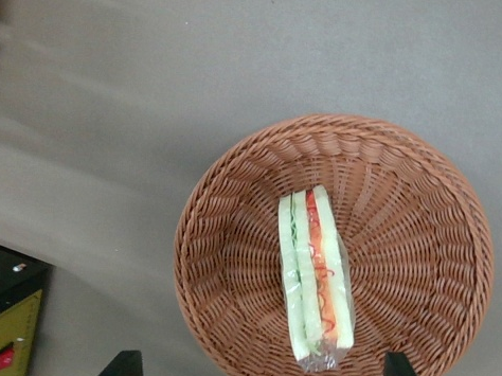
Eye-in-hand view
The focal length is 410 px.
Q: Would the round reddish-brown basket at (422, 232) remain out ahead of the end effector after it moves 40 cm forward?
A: no
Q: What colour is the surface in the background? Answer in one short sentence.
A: The surface is grey.
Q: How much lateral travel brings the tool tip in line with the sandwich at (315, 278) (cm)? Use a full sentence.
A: The side offset from the fingertips to the sandwich at (315, 278) works out to 2.8 cm to the right.
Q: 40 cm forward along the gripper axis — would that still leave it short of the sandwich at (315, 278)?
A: no
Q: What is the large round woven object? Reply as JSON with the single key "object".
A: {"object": "basket"}
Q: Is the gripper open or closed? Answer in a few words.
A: It is open.
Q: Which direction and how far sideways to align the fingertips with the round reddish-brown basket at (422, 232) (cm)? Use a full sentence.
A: I need to move sideways to line up with the round reddish-brown basket at (422, 232), and the move is 13.6 cm to the right.
